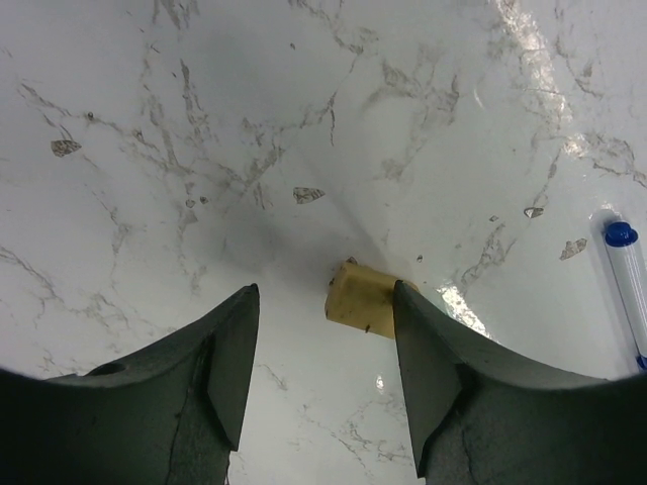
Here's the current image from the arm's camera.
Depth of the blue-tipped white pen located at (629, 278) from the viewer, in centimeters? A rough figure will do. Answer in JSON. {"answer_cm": 16}
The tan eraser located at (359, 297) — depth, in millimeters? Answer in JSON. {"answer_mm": 153}
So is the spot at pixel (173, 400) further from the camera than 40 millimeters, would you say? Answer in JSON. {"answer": true}
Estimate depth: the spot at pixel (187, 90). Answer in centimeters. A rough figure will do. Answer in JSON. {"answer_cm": 13}
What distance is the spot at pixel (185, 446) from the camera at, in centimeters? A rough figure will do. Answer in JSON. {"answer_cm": 7}
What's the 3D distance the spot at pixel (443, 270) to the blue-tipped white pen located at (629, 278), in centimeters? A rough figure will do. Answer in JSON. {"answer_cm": 8}
